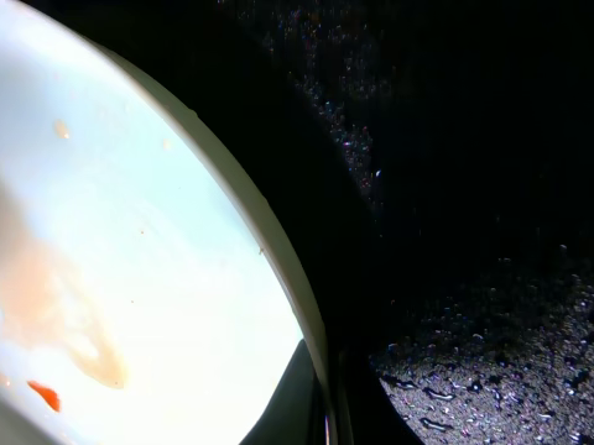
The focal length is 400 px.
Straight-line distance, the tray at (520, 334) to the spot at pixel (548, 289)?
=> About 0.5 inches
Straight-line distance, the spot at pixel (69, 229) to the spot at pixel (420, 305)?
=> About 3.8 inches
Straight-line distance, the spot at pixel (441, 340) to the spot at pixel (530, 339)?
=> About 0.7 inches
